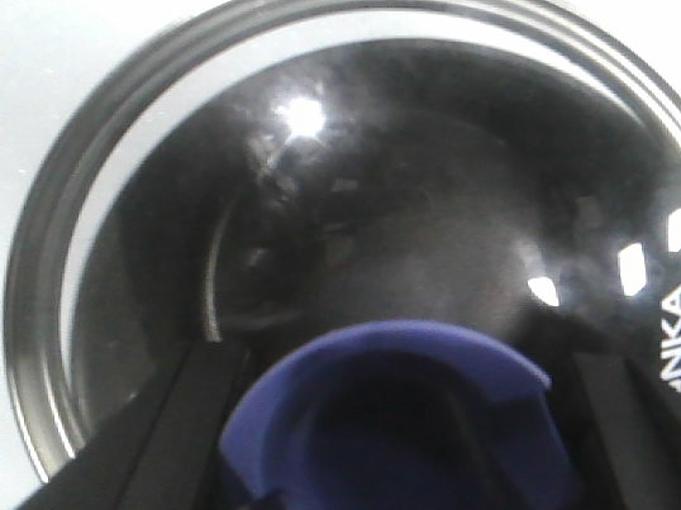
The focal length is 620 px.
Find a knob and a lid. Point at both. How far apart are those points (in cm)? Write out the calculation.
Knob: at (394, 406), depth ≈ 9.8 cm
Lid: at (380, 206), depth ≈ 21.9 cm
Difference in the image plane ≈ 4.1 cm
Depth difference = 21.9 - 9.8 = 12.1 cm
Straight-line distance = √(difference in the image plane² + depth difference²) = √(4.1² + 12.1²) = 12.8 cm
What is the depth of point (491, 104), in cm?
21.9
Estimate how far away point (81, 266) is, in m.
0.204
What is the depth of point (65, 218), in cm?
20.0
